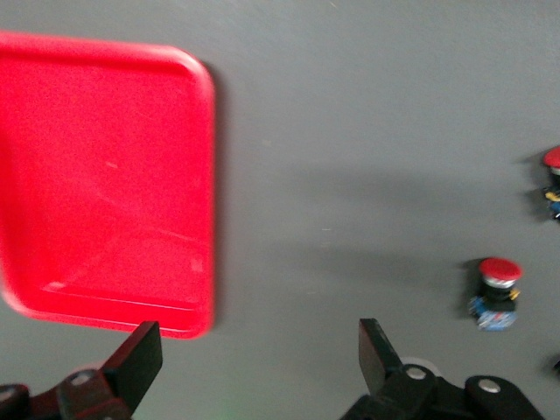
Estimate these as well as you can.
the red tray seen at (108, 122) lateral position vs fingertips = left 7.0 in
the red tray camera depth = 14.3 in
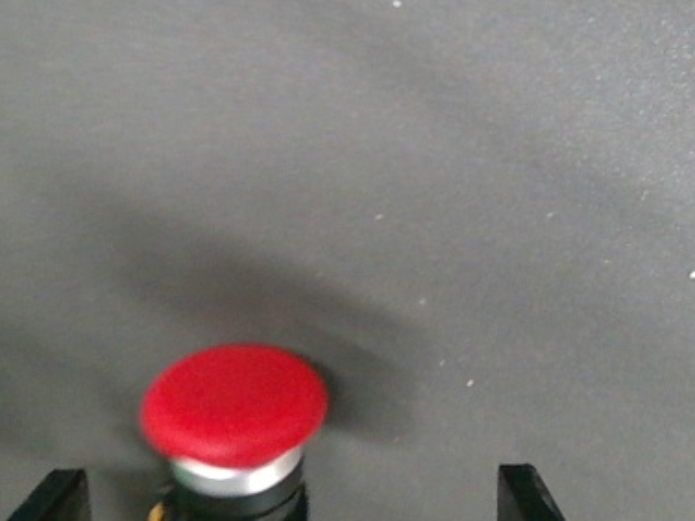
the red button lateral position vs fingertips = left 0.5 in
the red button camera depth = 5.9 in
